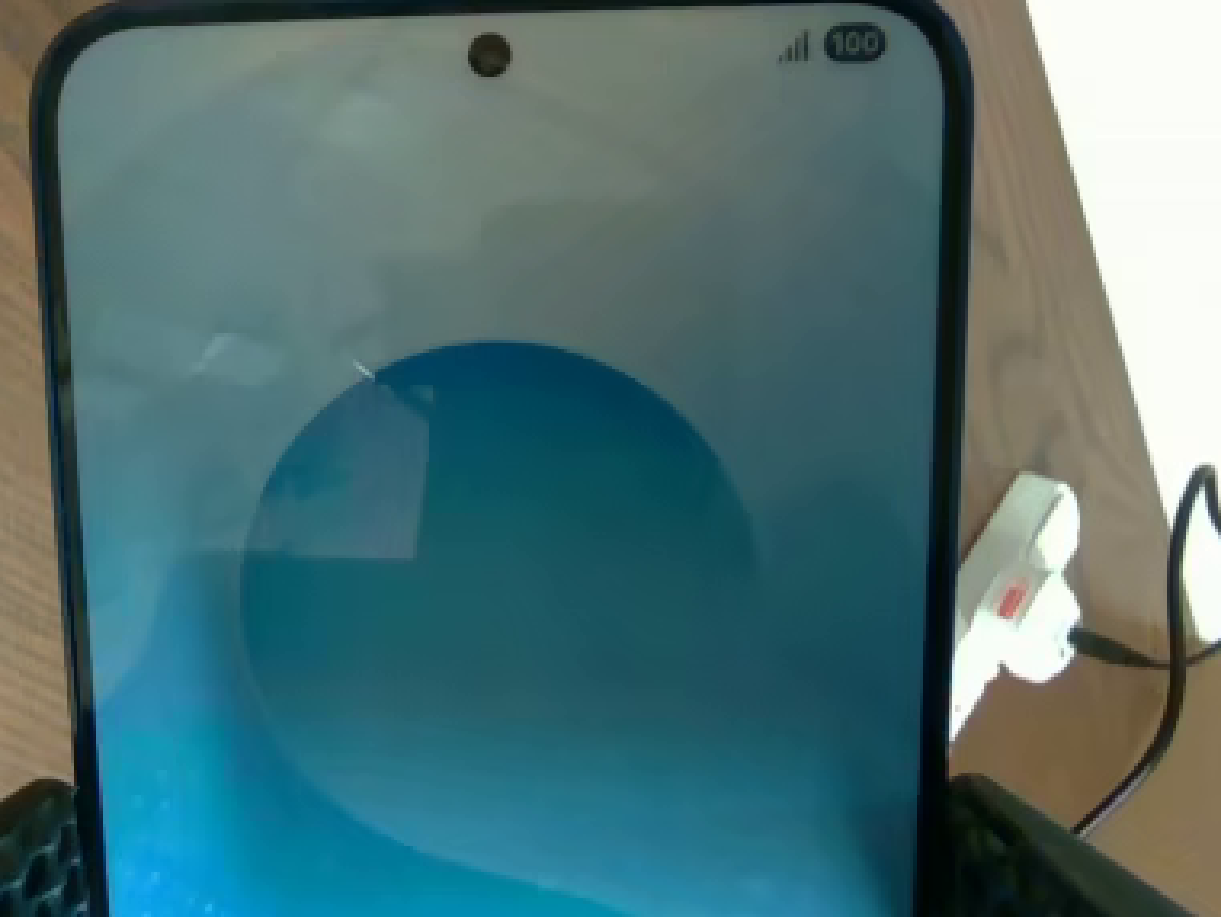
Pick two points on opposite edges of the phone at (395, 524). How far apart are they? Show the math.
True size ≈ 7.4 cm
Opposite edges: (59, 533), (956, 510)
Size in the image = √((956 − 59)² + (533 − 510)²) = 897 px
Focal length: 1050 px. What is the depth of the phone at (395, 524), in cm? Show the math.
Depth = focal length × true size ÷ size in the image = 1050 × 7.4 ÷ 897 = 8.7 cm
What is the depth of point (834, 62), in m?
0.08
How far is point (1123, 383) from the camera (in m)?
0.65
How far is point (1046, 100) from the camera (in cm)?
48.9
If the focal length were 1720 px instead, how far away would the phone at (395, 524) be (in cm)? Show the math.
Depth = focal length × true size ÷ size in the image = 1720 × 7.4 ÷ 897 = 14.2 cm
